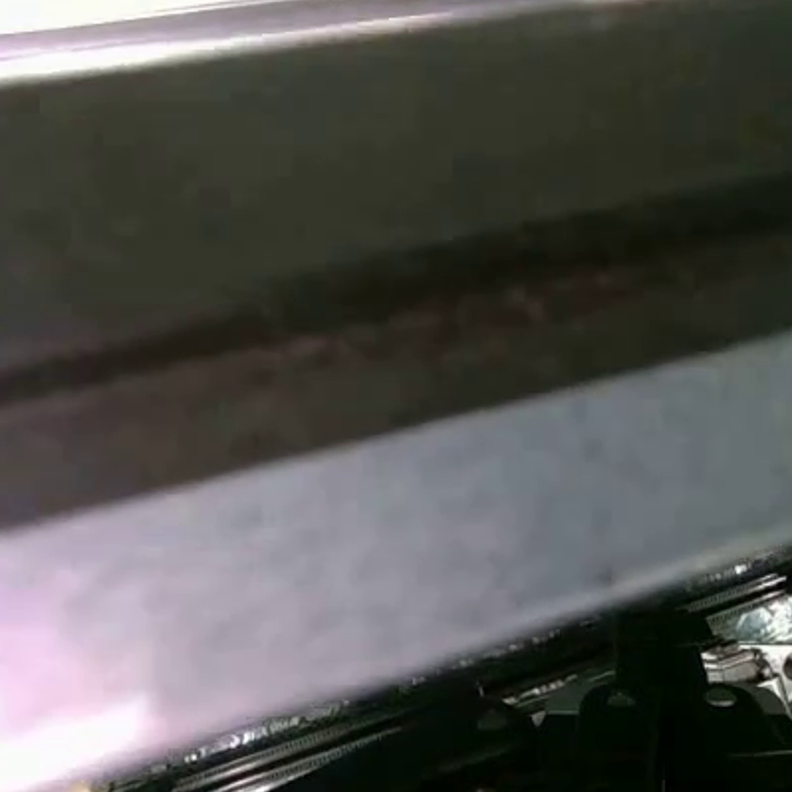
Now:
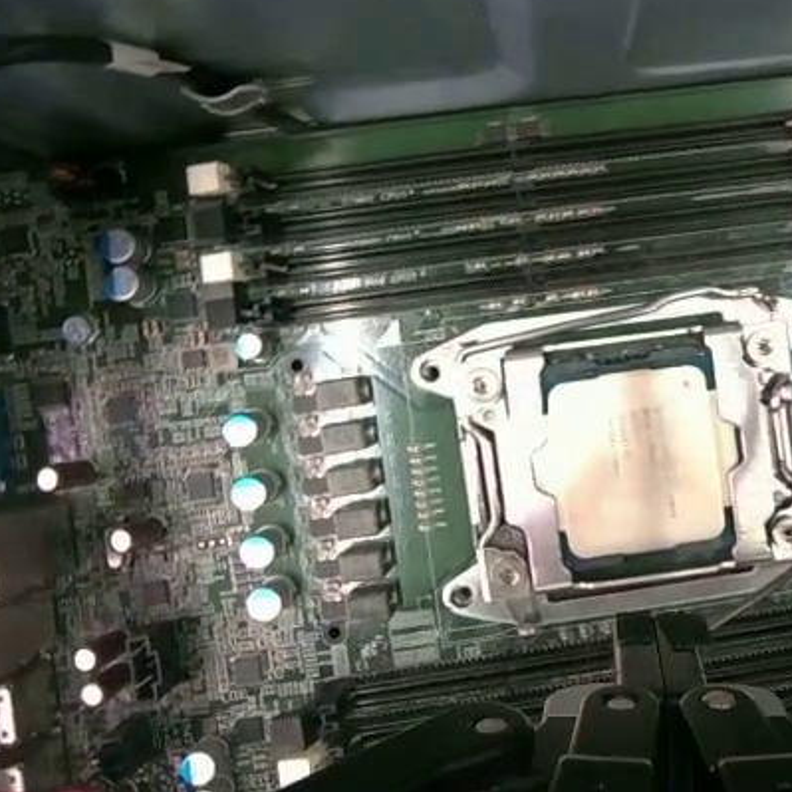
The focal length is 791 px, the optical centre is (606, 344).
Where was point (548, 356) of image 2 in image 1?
hidden
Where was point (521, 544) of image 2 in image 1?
out of view
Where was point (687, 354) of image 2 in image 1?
hidden
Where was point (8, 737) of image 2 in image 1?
out of view
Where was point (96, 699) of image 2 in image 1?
out of view
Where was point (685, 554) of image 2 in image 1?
out of view
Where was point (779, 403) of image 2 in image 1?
hidden
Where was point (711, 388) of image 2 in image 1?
hidden
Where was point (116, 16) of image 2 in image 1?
out of view
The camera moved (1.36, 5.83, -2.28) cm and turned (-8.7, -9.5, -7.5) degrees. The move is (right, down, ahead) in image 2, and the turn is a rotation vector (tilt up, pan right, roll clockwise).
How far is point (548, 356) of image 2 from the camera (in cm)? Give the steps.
Match in image 1: hidden, so can't triangulate
Estimated depth: about 19.3 cm
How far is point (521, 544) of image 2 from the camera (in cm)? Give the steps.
Match in image 1: out of view, so can't triangulate
Estimated depth: about 19.2 cm
